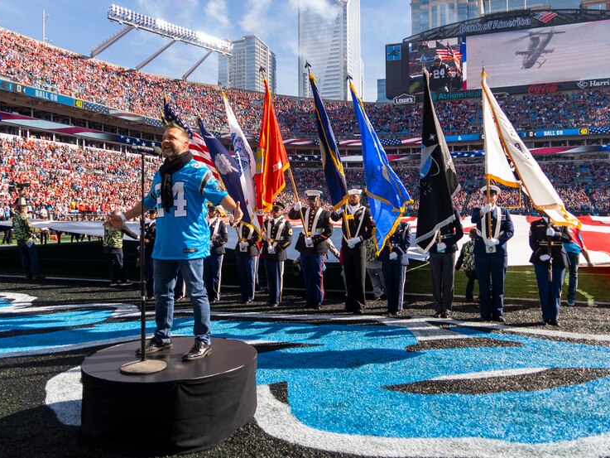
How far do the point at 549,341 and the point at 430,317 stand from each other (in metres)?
1.88

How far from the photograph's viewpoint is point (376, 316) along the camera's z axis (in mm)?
7238

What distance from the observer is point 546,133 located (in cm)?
4927

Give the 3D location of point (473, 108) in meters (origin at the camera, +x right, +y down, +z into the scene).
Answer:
(19.93, -14.19, 54.46)

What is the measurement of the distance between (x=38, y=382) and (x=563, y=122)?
57558mm

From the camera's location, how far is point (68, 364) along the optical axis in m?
4.62

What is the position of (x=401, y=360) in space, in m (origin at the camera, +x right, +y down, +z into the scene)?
(1.00, 1.37, 4.76)

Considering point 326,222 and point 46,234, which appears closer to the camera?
point 326,222

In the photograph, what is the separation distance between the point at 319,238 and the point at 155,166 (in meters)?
37.4

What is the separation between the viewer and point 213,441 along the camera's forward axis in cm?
293

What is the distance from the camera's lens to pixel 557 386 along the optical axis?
13.0 ft

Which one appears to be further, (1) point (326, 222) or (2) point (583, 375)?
(1) point (326, 222)

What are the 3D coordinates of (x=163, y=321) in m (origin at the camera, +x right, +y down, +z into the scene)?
(-1.17, 0.77, 3.73)

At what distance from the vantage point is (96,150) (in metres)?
41.4

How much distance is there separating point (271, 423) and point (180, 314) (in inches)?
180

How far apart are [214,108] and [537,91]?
3677cm

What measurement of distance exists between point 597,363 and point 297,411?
3198 mm

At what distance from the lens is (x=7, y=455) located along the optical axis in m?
2.72

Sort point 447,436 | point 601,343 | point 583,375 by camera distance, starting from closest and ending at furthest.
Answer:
point 447,436, point 583,375, point 601,343

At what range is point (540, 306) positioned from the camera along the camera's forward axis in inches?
285

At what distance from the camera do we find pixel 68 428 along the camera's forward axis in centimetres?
310

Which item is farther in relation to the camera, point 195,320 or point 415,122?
point 415,122

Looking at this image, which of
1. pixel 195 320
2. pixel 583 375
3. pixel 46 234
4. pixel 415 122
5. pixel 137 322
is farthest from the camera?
pixel 415 122
